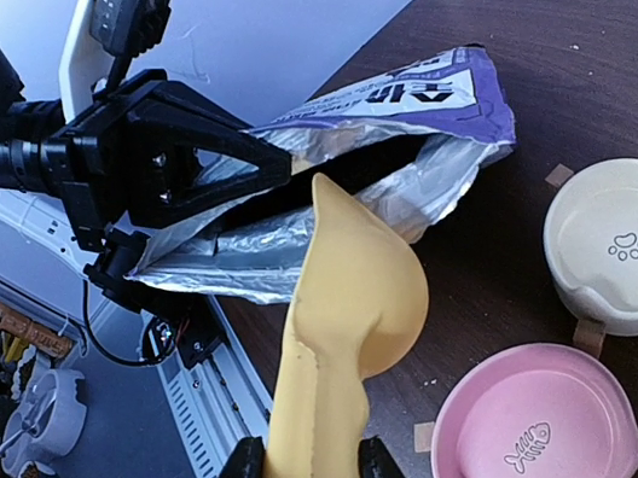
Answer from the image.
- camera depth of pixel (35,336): 637 millimetres
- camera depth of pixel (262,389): 401 millimetres
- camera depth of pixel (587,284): 251 millimetres
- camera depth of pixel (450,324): 327 millimetres
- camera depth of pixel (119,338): 602 millimetres
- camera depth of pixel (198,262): 221 millimetres
